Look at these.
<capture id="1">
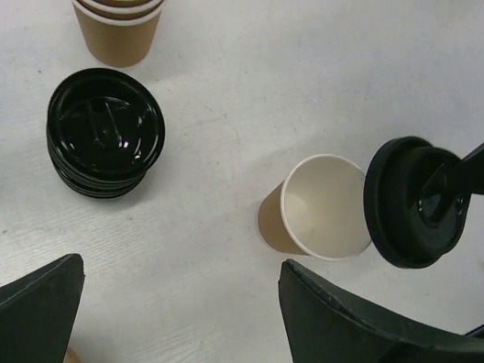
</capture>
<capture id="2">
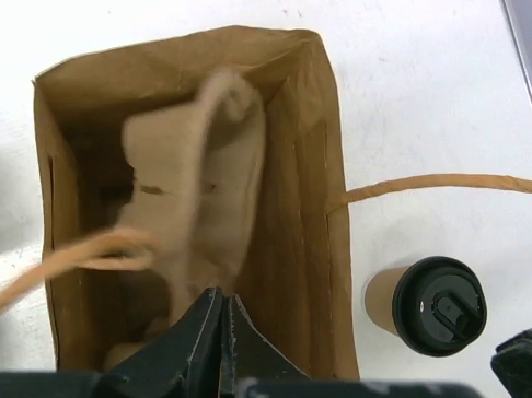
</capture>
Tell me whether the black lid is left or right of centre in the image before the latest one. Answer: left
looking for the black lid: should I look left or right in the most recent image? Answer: right
